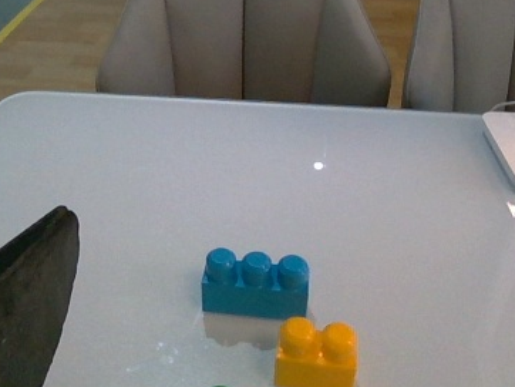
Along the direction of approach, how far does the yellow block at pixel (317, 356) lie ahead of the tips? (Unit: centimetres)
around 20.5 cm
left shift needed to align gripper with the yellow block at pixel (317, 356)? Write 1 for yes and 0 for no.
0
